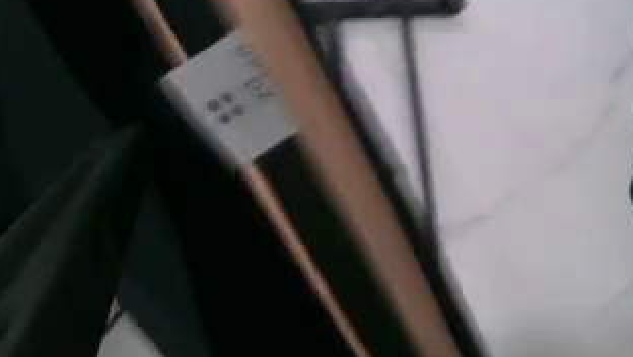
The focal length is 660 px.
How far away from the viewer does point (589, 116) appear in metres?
1.389

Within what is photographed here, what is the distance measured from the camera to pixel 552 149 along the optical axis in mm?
1355

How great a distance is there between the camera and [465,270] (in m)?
1.270

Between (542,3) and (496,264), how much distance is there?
565mm

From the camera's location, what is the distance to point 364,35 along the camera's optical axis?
122.3cm

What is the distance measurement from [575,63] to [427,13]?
0.380 m

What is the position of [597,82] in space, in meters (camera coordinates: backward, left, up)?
(-1.399, -0.618, 0.213)

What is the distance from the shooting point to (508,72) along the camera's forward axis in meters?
1.327

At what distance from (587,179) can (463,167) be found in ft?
1.008

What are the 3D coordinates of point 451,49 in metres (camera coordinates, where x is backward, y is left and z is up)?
(-1.284, -0.270, 0.258)

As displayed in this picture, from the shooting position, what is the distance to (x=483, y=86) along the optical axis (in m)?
1.306

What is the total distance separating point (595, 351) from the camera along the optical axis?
4.461 feet

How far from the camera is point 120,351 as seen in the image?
3.486 ft

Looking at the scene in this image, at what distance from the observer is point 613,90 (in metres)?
1.410

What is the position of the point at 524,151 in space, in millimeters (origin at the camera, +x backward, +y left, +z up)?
(-1331, -431, 59)
